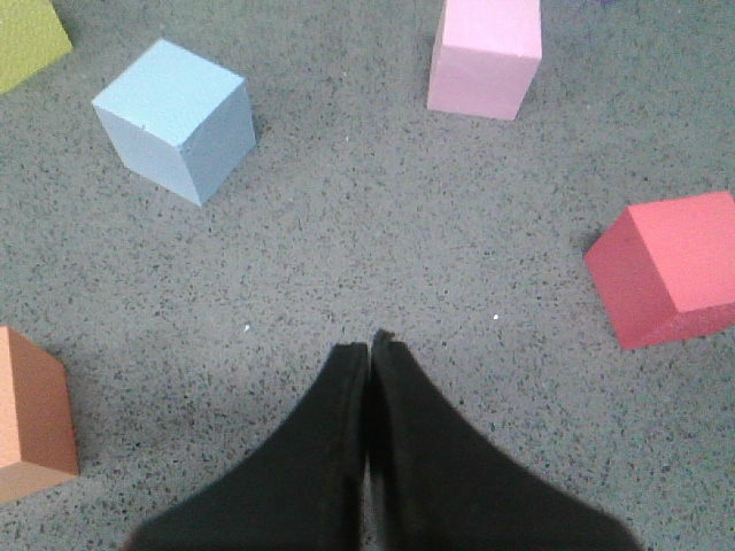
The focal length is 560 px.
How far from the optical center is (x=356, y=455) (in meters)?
0.089

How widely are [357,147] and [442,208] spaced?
0.235ft

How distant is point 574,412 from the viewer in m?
0.303

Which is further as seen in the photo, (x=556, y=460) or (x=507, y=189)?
(x=507, y=189)

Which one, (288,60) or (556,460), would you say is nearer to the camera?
(556,460)

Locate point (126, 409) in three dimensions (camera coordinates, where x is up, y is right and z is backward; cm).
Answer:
(-8.2, -12.4, -29.0)

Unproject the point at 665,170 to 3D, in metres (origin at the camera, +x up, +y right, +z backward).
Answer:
(0.054, 0.201, -0.385)

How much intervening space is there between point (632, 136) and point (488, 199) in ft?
0.396

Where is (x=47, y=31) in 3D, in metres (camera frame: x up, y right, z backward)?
(0.146, -0.215, -0.380)

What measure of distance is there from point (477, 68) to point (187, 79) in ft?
0.580

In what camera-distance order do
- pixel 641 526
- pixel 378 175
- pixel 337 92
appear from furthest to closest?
pixel 337 92 → pixel 378 175 → pixel 641 526

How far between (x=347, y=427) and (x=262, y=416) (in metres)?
0.222

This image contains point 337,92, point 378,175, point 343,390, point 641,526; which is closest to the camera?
point 343,390

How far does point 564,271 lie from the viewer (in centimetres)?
34.4

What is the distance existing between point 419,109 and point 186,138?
0.170 metres

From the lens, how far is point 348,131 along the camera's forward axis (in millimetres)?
385

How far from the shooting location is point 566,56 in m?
0.432

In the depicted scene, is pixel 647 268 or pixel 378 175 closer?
pixel 647 268

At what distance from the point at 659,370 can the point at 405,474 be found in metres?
0.295

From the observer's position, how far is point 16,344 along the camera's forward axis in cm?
24.9

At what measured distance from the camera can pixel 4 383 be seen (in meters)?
0.234

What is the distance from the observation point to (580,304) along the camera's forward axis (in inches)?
13.14

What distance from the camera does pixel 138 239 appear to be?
337 mm
